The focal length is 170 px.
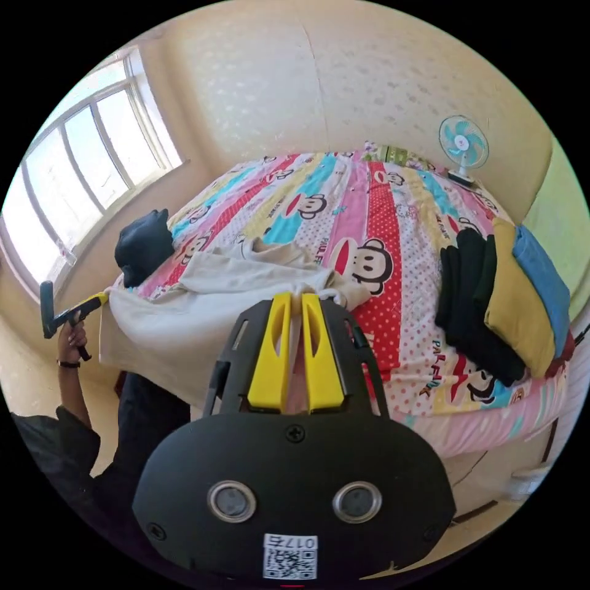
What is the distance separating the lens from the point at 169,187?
117.7cm

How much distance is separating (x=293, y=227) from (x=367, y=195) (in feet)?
1.264

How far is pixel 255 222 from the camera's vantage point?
0.637 m

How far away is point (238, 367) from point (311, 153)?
5.409 feet

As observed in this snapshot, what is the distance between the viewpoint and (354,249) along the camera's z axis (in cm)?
46.9

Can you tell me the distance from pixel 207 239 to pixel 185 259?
4.96 inches

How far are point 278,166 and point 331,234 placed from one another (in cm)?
98.5

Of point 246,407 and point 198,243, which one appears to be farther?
point 198,243

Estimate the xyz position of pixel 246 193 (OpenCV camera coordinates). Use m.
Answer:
(-0.283, -0.607, 0.853)

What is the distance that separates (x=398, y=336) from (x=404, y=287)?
0.135 metres

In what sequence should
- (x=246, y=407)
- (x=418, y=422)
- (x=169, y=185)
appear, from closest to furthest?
(x=246, y=407)
(x=418, y=422)
(x=169, y=185)

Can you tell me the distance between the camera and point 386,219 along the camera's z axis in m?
0.520

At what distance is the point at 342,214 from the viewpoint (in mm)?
584

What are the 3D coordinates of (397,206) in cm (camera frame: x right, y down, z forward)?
(39.4, -36.4, 54.7)

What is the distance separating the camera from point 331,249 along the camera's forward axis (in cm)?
49.4

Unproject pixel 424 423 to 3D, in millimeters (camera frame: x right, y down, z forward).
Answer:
(228, 216, 207)

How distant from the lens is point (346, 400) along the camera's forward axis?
2.33 inches

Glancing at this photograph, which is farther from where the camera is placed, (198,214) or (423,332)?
(198,214)

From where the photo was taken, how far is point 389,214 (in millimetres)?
530

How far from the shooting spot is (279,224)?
1.974ft

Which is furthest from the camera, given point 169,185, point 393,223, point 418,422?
point 169,185

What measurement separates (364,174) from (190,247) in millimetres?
998

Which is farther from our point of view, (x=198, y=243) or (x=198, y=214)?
(x=198, y=214)
